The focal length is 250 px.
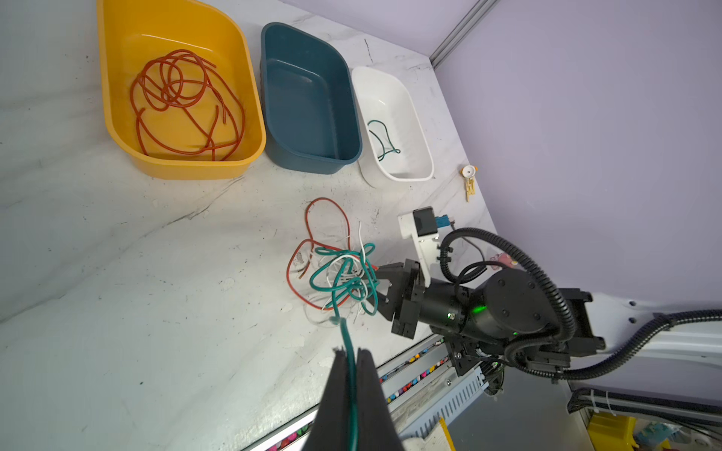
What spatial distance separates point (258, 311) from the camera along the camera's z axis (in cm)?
34.0

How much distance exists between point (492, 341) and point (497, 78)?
2.403ft

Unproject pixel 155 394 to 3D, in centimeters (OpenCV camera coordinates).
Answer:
(-20.7, 16.9, 26.5)

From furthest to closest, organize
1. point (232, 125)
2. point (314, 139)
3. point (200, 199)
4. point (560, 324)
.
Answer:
1. point (314, 139)
2. point (232, 125)
3. point (200, 199)
4. point (560, 324)

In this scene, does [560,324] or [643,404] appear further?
[643,404]

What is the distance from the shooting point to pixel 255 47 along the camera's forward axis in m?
0.473

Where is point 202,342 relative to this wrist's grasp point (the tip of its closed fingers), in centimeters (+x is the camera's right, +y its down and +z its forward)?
(-17.8, 8.2, 20.4)

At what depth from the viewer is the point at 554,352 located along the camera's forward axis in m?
0.274

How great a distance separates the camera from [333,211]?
45.1 centimetres

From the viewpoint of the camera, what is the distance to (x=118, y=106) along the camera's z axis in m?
0.300

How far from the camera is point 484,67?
76.6 cm

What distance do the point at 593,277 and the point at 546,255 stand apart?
10.5cm

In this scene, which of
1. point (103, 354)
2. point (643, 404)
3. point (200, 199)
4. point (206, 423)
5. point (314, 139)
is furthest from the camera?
point (643, 404)

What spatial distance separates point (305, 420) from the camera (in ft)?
1.088

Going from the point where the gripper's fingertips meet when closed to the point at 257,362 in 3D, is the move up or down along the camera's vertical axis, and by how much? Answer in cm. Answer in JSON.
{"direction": "down", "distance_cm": 11.6}

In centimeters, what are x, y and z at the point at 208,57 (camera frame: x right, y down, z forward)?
(-23.6, -24.8, 41.0)

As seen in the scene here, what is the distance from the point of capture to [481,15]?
74.4cm

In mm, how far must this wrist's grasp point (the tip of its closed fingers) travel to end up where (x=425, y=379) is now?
429

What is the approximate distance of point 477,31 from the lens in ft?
2.531

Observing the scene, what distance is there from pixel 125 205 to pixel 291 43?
36.5 cm

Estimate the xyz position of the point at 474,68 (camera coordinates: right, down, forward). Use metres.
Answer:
(0.373, -0.448, 0.793)

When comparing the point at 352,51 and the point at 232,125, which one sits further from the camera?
the point at 352,51

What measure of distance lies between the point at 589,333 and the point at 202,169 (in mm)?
469

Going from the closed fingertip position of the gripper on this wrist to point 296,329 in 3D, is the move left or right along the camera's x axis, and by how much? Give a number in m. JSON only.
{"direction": "left", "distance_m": 0.081}

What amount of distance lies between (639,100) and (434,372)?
26.22 inches

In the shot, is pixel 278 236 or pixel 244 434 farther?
pixel 278 236

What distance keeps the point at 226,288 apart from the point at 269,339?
84mm
